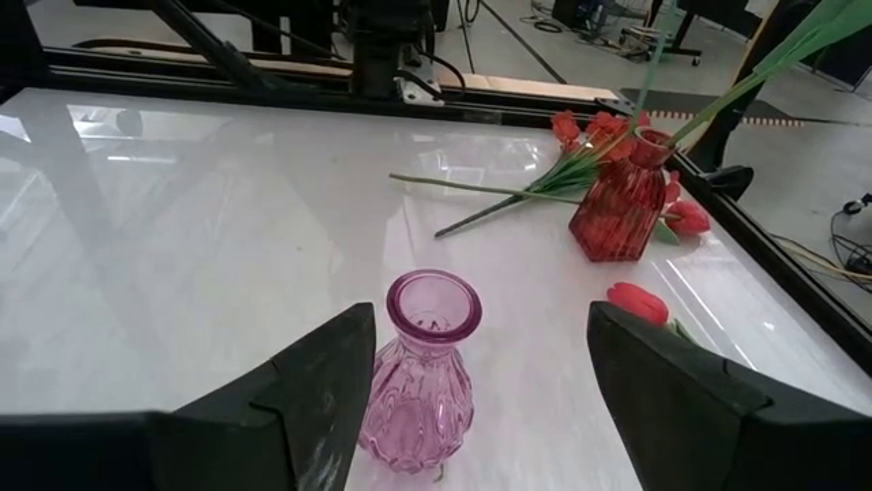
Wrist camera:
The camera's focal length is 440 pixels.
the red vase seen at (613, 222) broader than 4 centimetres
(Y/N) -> Y
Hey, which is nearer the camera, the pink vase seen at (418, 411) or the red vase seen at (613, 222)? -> The pink vase.
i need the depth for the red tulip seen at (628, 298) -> Close to 33.7 centimetres.
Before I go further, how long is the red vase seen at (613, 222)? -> Maybe 11.8 centimetres.
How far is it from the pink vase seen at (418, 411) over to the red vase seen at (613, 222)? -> Looks like 25.9 centimetres.
